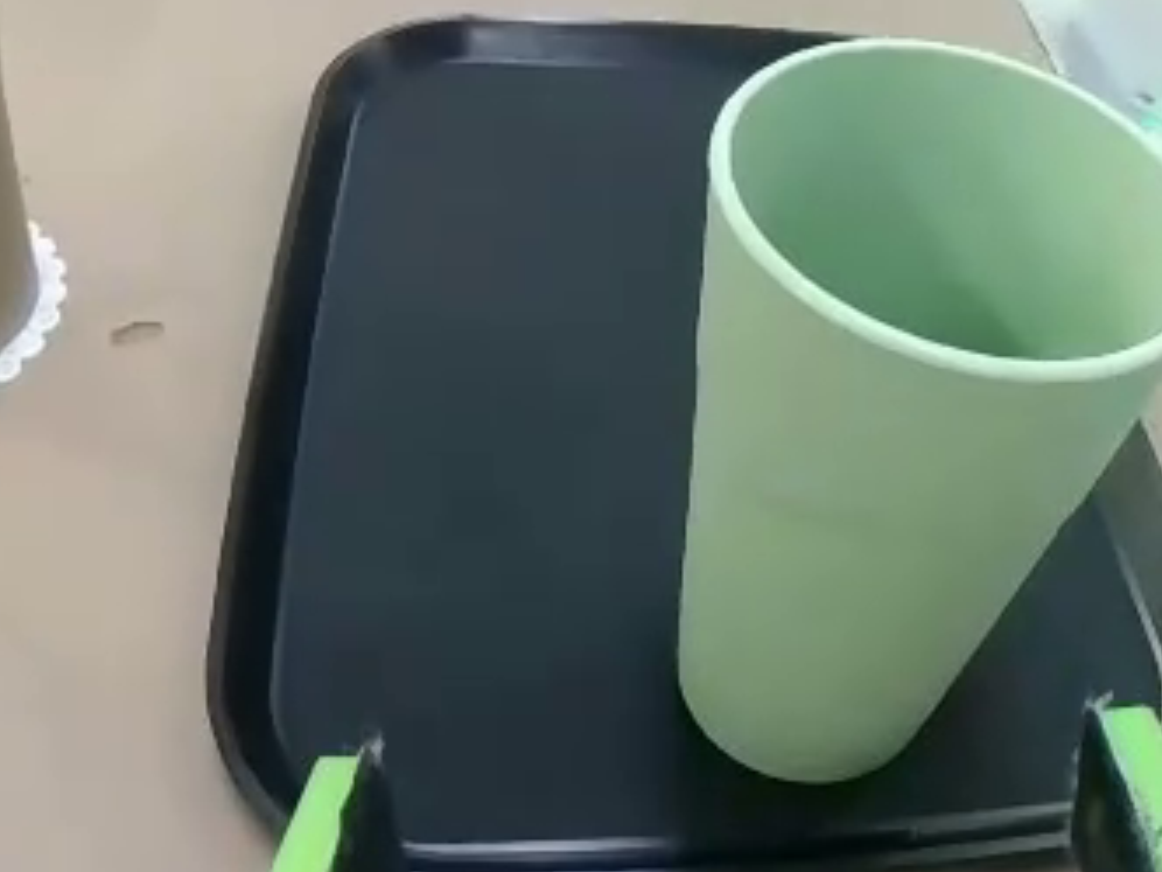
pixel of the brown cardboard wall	no brown cardboard wall visible
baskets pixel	not in the image
